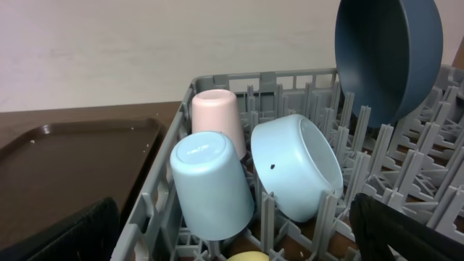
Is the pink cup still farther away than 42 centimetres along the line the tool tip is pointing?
no
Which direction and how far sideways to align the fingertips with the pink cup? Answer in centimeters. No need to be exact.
2 centimetres to the left
